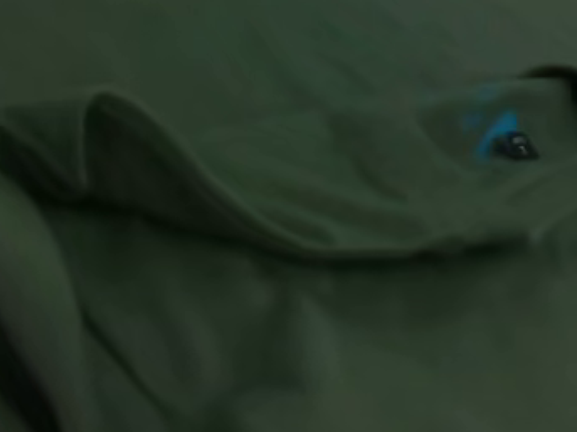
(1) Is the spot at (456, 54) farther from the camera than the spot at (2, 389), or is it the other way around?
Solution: The spot at (456, 54), it's more distant.
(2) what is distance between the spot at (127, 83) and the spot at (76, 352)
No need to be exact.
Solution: ~127 millimetres
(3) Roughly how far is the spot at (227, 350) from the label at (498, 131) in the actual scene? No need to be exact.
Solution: Somewhere around 189 millimetres.
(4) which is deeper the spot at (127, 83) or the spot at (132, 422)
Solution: The spot at (127, 83) is deeper.
